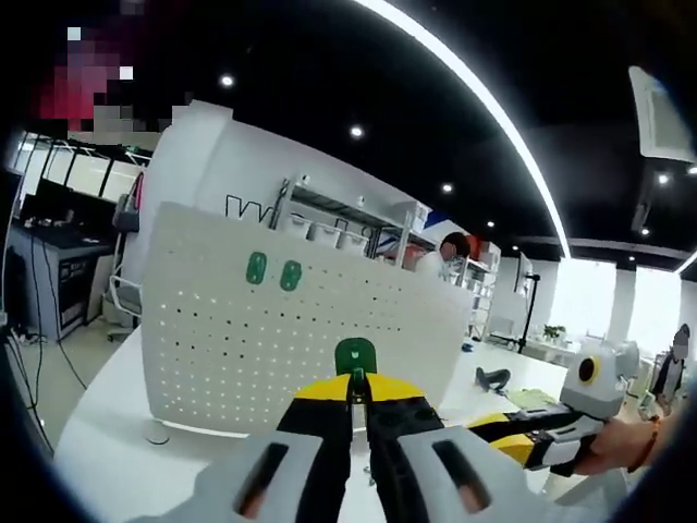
The camera is separated from the green hook at <355, 356> by 13.3 centimetres.
In this image, the depth of the white pegboard at <218, 339> is roughly 28.1 centimetres.
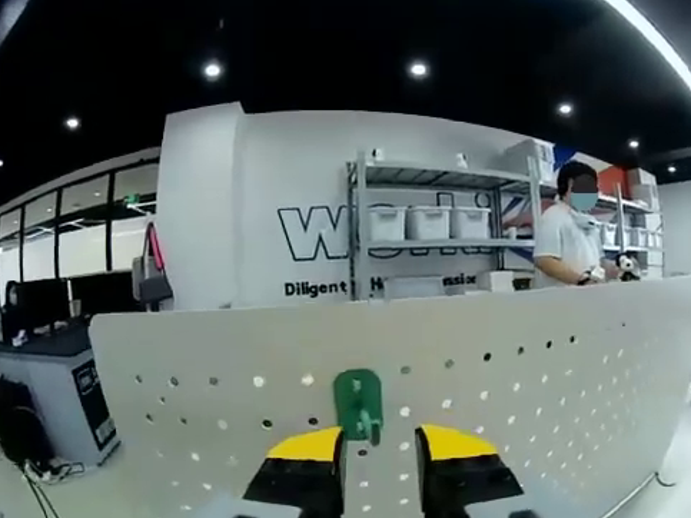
The camera is separated from the spot at pixel <248, 414> by 14.4 centimetres.
In this image, the depth of the green hook at <358, 405> is roughly 14.8 centimetres.
